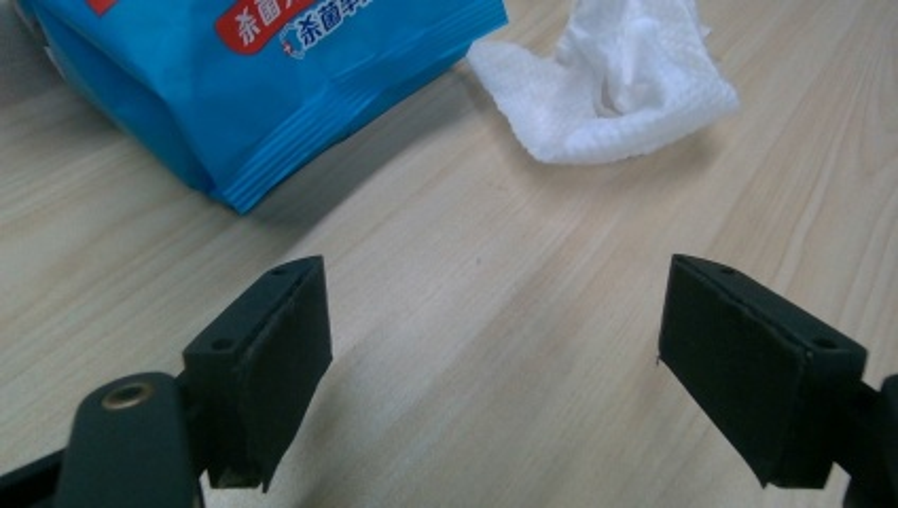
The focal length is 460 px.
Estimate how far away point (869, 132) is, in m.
0.209
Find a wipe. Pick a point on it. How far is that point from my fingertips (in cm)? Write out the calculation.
Where the fingertips would meet: pixel (488, 284), depth ≈ 11.4 cm
Wipe: pixel (627, 89), depth ≈ 16.5 cm
Ahead = object depth - fingertip depth = 16.5 - 11.4 = 5.1 cm
Right of the fingertips ≈ 5.5 cm
Down from the fingertips ≈ -6.7 cm
Total distance = √(ahead² + right² + down²) = √(5.1² + 5.5² + (-6.7)²) = 10.1 cm
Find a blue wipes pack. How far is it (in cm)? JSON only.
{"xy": [242, 81], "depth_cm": 10.8}
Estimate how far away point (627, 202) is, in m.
0.167
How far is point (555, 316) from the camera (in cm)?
13.9
